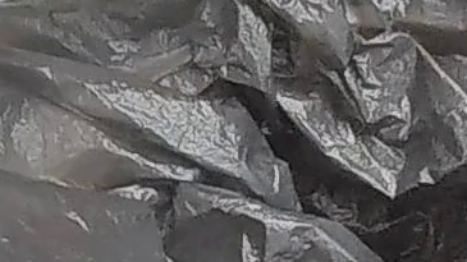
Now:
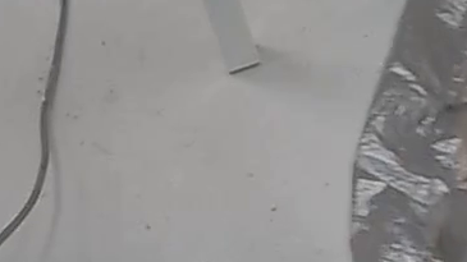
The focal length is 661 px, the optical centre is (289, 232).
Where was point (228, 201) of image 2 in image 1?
out of view
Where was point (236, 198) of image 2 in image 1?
out of view
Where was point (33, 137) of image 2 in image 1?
out of view
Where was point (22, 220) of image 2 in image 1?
out of view
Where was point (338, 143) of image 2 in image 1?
out of view
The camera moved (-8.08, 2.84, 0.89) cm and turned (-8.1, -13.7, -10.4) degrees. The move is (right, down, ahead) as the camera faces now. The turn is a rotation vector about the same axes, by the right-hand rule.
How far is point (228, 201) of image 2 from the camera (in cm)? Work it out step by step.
Match in image 1: out of view, so can't triangulate
Estimated depth: about 45.2 cm
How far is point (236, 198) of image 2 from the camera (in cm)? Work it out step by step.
Match in image 1: out of view, so can't triangulate
Estimated depth: about 45.2 cm
